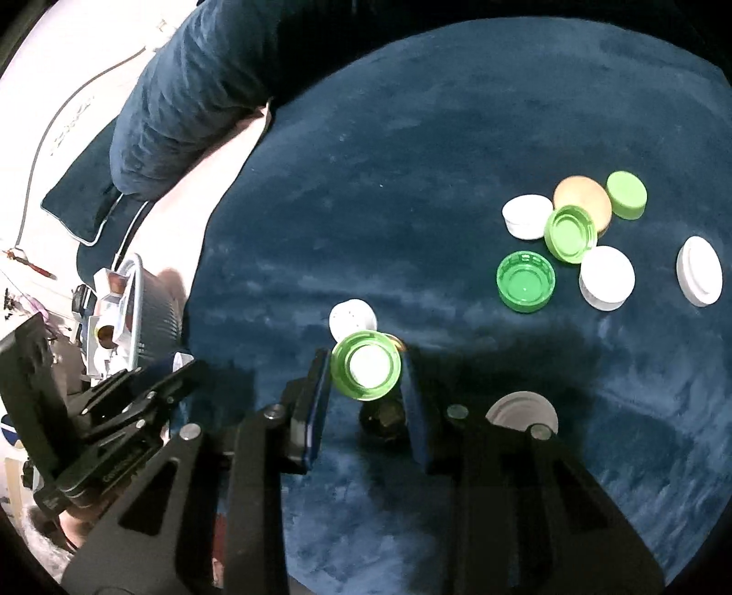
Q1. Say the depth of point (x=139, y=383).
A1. 155 mm

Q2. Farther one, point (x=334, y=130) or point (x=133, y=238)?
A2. point (x=133, y=238)

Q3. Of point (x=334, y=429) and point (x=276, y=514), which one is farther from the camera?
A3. point (x=334, y=429)

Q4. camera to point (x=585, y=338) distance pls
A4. 105 mm

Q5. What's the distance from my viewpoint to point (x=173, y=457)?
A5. 56 mm

